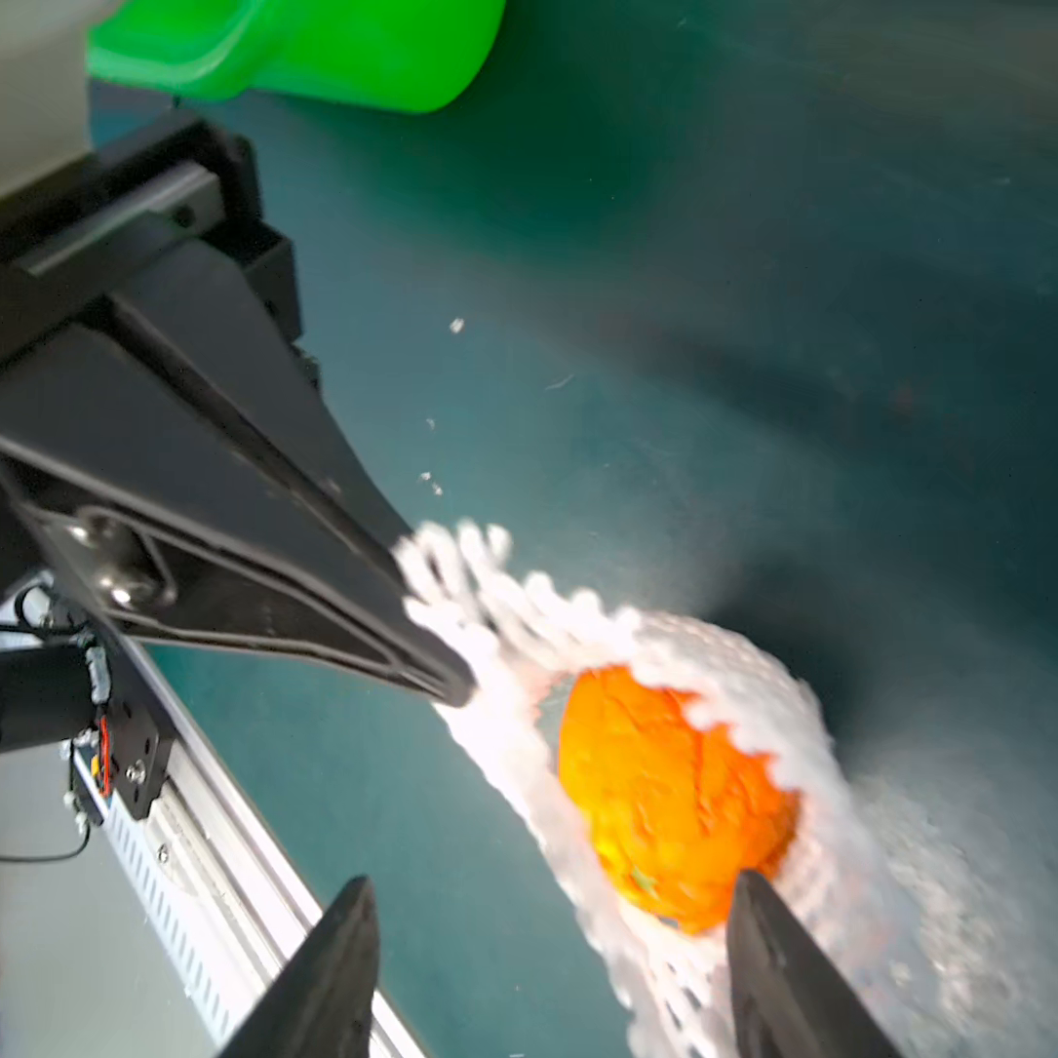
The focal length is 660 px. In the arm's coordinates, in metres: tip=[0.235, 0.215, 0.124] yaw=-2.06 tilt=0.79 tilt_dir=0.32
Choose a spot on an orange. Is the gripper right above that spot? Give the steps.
Orange: at (689, 814)
Going straight down, the gripper lands at: (671, 837)
Offset right in the image ≈ 0.003 m
Offset up in the image ≈ 0.004 m
Image right, in the arm's axes = (cos(yaw), sin(yaw)) = (cos(-2.06), sin(-2.06)) = (-0.470, -0.883)
Image up, in the arm's axes = (-sin(yaw), cos(yaw)) = (0.883, -0.470)
Move = offset right × image right + offset up × image up = 0.003 × (-0.470, -0.883) + 0.004 × (0.883, -0.470) = (0.002, -0.005) m
New position = tip + move = (0.235, 0.215) + (0.002, -0.005) = (0.237, 0.210) m
Length of the move = √(0.002² + (-0.005)²) = 0.005 m
Lined up (within 0.02 m)? 0.005 < 0.02, so yes
